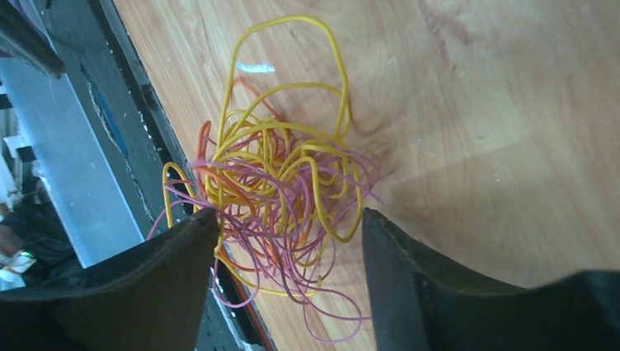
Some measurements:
**Question:** For this image, determine the depth of point x=158, y=213. [centimeters] Roughly is fine. Leave out the unit.
**Answer:** 32

**Question:** How far off is point x=194, y=257 from whoever took this picture? [centimeters] Roughly is fine. Leave out the unit.
**Answer:** 12

**Question:** Give me the direct distance from point x=157, y=266 to point x=213, y=185. [centimeters] Roughly is fine. Leave out the unit.
**Answer:** 8

**Question:** Compare the depth of point x=324, y=69 and point x=518, y=144. Which is farther?
**Answer:** point x=324, y=69

**Question:** Between point x=158, y=213 and point x=324, y=69, how far is it? [centimeters] Roughly is fine. Leave out the unit.
**Answer:** 24

**Question:** What's the spatial distance between point x=311, y=203 and point x=518, y=144? [centimeters] Roughly is fine. Leave out the unit.
**Answer:** 9

